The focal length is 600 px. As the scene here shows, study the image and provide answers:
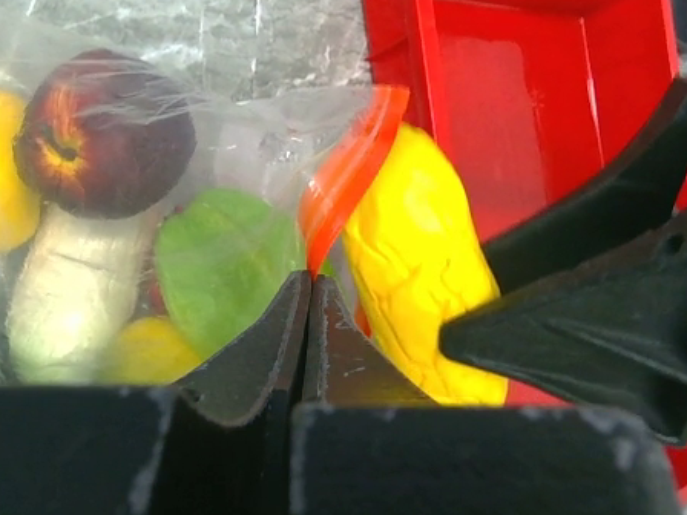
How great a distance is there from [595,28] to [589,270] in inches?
17.46

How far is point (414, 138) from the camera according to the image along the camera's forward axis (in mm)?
199

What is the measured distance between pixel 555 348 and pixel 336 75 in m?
0.27

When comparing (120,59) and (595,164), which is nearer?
(120,59)

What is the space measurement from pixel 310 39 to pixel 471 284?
0.836 ft

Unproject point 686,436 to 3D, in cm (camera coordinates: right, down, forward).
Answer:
(10.5, 5.5, 18.7)

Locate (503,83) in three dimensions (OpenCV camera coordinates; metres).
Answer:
(0.133, -0.145, 0.490)

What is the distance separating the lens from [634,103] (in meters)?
0.53

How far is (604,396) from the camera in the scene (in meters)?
0.20

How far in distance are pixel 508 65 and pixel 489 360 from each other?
1.185 ft

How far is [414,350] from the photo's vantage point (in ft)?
0.68

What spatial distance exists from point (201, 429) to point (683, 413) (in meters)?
0.19

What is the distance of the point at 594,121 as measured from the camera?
21.89 inches

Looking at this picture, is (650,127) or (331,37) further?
(331,37)

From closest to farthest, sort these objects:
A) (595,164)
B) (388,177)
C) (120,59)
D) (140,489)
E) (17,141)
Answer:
(140,489), (388,177), (17,141), (120,59), (595,164)

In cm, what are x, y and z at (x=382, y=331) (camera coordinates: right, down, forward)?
(1.4, 2.6, 21.2)

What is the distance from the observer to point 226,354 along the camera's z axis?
0.308 feet

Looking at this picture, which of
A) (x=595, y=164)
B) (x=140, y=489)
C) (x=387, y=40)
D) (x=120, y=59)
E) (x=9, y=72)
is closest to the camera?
(x=140, y=489)

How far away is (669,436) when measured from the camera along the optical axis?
0.623 feet

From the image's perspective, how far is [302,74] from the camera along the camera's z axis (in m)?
0.39

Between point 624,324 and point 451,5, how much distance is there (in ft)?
1.15

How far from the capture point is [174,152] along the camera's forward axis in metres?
0.28
